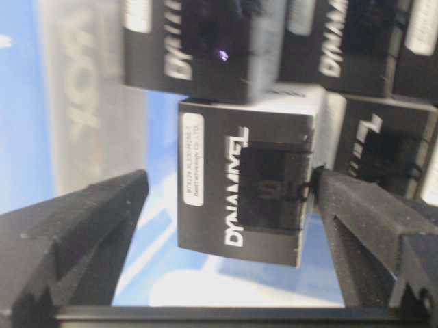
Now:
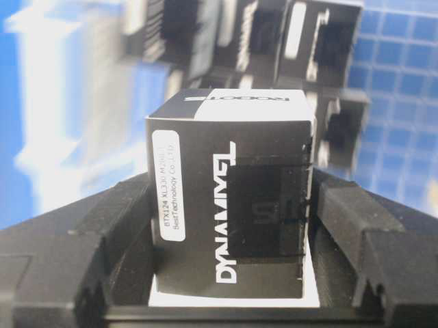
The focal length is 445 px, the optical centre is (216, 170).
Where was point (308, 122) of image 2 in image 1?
moved
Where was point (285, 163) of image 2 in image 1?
moved
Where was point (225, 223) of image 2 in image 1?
moved
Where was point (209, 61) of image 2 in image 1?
[272, 72]
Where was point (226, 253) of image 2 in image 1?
moved
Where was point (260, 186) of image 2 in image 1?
moved
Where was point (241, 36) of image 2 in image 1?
[331, 24]
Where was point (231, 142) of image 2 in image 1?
moved
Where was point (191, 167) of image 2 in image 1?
moved
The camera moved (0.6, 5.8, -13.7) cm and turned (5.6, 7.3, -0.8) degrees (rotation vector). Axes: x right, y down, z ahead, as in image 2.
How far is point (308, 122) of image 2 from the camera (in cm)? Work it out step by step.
Same point in image 1: it moved, so can't triangulate
Depth by eye ≈ 11.6 cm
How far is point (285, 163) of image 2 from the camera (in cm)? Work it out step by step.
Same point in image 1: it moved, so can't triangulate
Depth by eye ≈ 12.1 cm
